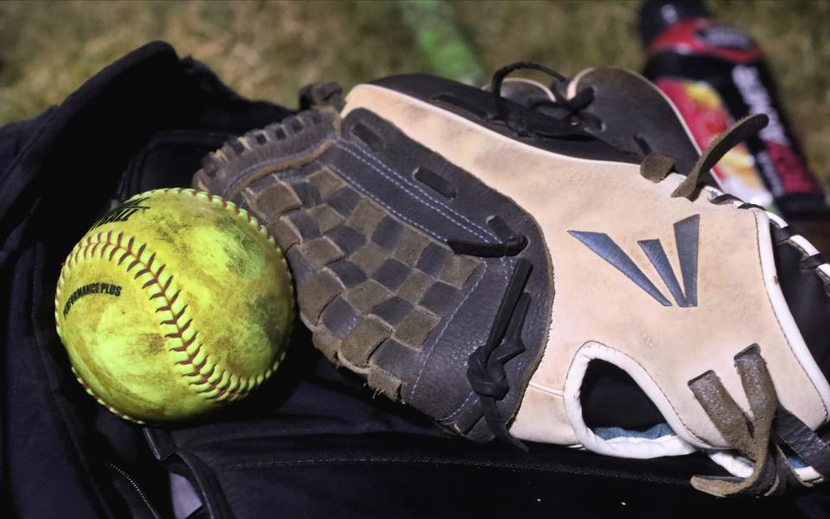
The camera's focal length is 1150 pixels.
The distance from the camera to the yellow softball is 463 mm.
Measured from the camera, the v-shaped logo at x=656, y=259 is 474 mm away.
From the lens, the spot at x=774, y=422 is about 458 mm away.
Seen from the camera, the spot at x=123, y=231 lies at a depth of 476 mm.
